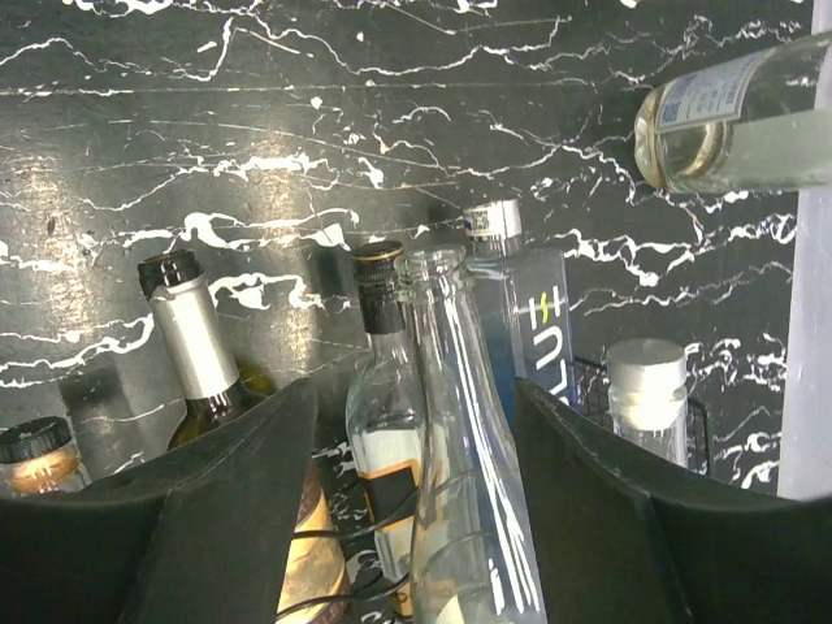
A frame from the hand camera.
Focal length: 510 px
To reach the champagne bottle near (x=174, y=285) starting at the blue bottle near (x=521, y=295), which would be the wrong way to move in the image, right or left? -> Right.
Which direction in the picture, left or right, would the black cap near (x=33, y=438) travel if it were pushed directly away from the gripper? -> Left.
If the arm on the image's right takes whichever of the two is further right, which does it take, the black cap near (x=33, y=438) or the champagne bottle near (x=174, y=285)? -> The champagne bottle.
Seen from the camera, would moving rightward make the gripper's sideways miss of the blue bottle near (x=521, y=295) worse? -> No.
